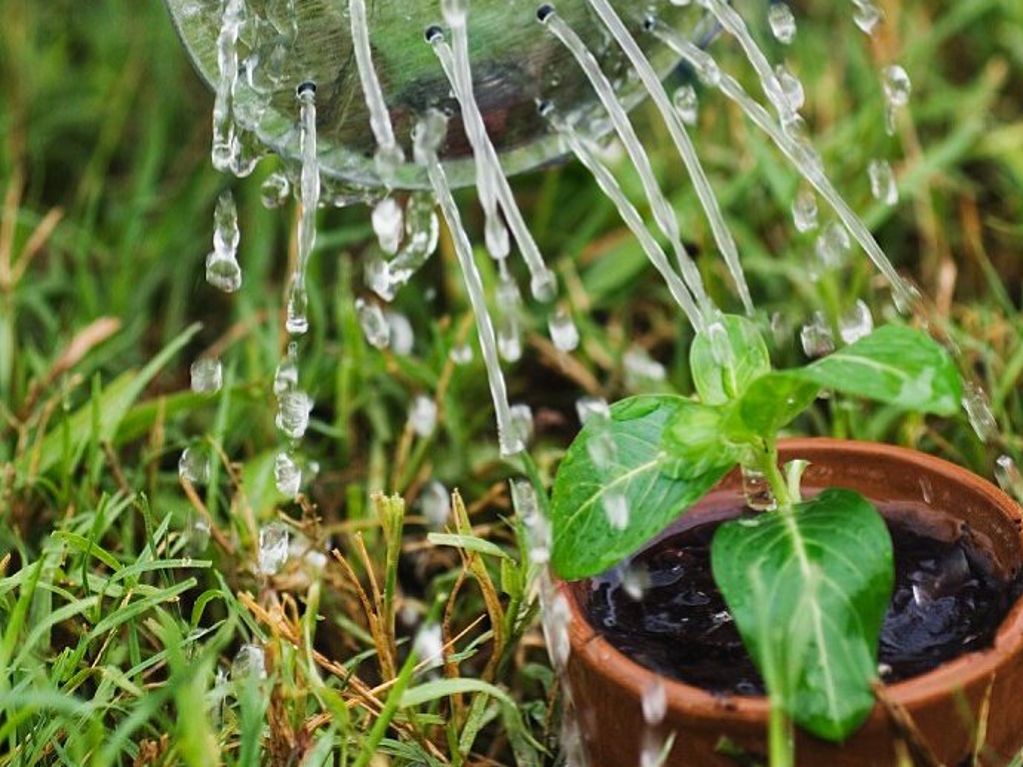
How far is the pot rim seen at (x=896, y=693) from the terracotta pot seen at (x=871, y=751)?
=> 0.012 m
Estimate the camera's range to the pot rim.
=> 0.420 m
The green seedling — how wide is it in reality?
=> 0.074 m
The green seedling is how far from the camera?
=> 0.435 m
